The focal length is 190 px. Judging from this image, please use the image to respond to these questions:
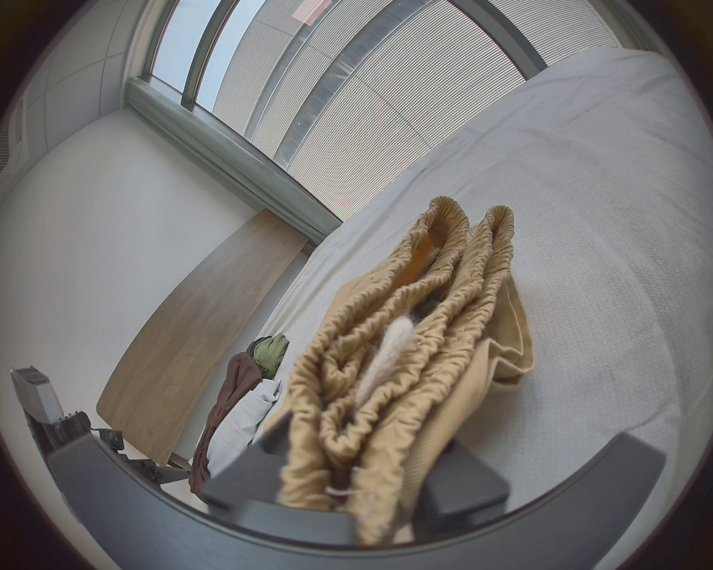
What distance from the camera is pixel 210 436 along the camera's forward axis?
0.952 ft

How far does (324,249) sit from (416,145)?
0.706m

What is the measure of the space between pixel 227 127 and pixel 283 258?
3.465ft

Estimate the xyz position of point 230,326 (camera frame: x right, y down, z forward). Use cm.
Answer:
(-60.4, 20.0, 81.8)

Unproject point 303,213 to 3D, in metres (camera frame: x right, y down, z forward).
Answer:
(-0.325, -0.448, 1.148)

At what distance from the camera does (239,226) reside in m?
1.112

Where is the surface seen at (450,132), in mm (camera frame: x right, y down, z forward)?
(443, -715, 698)

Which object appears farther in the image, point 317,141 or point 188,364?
point 317,141

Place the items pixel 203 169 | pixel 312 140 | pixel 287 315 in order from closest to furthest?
pixel 287 315 < pixel 312 140 < pixel 203 169

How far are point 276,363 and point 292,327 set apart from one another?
0.134 metres

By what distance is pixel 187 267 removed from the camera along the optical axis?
0.822m

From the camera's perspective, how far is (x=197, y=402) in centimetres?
59.0

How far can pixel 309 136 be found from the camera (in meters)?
0.903

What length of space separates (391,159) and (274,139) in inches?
28.93

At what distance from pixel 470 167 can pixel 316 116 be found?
3.198 ft

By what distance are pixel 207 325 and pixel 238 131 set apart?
1262mm

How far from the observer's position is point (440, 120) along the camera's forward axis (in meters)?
0.680

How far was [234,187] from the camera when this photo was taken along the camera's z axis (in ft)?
3.640

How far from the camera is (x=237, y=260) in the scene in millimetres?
965

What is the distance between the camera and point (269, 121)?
883 millimetres

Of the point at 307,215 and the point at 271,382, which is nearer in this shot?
the point at 271,382

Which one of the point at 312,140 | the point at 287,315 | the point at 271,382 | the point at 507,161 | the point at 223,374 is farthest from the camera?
the point at 312,140

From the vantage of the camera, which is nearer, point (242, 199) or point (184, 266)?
point (184, 266)
